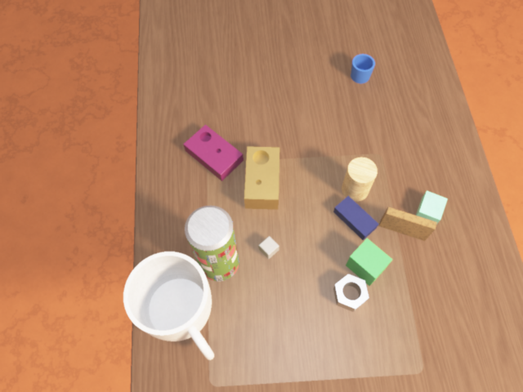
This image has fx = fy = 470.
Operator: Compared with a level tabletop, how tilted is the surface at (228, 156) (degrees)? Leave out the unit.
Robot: 0
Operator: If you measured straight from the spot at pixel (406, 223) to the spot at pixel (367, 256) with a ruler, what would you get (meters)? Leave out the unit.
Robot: 0.072
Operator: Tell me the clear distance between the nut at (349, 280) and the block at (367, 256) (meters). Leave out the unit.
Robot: 0.005
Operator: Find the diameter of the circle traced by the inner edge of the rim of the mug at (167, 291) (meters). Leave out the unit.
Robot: 0.086
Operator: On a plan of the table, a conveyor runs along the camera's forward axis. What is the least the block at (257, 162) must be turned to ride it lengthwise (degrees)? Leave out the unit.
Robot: 3
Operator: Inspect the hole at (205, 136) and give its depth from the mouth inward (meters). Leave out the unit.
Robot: 0.009
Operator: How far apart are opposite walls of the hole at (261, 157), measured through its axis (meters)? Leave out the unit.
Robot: 0.024
